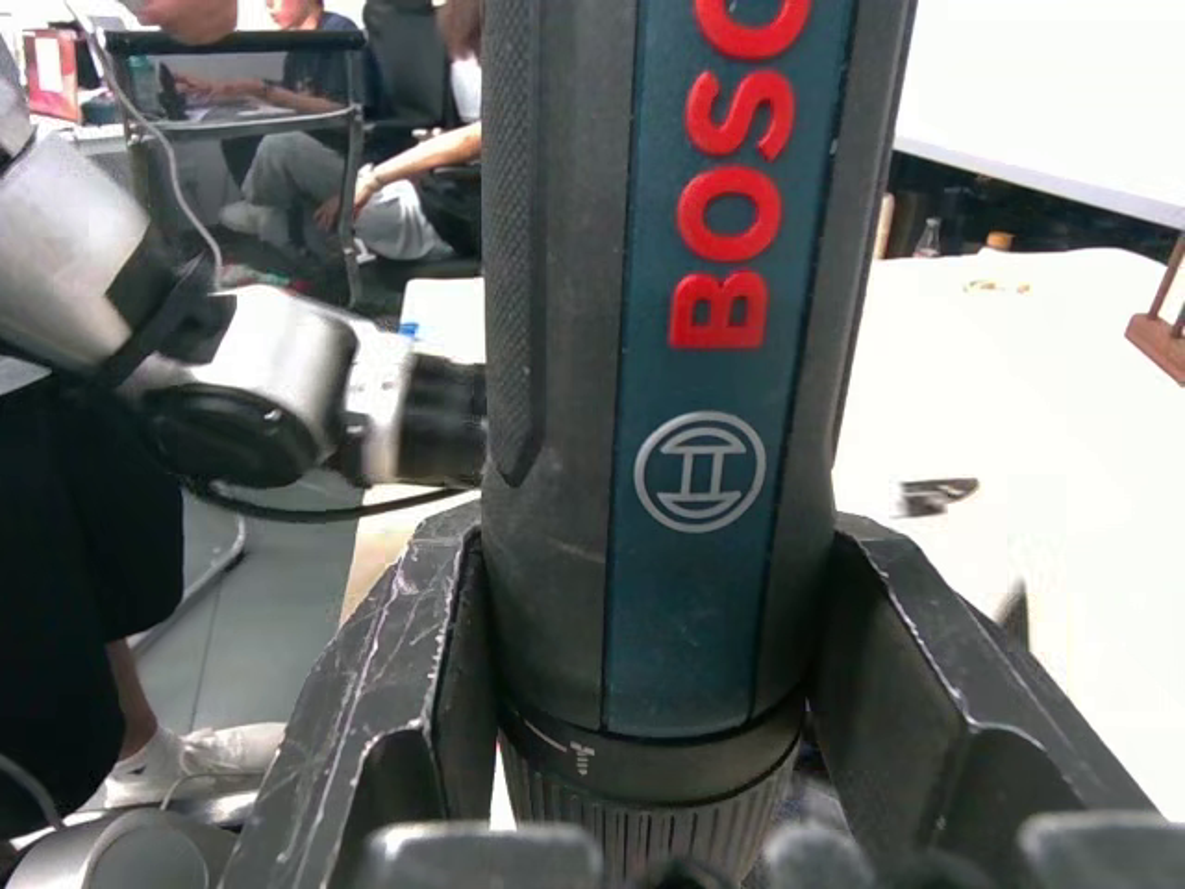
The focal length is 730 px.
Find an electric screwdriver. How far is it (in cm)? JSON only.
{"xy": [686, 156], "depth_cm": 5.6}
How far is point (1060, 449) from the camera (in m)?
0.48
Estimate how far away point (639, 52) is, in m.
0.05
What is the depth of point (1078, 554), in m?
0.38
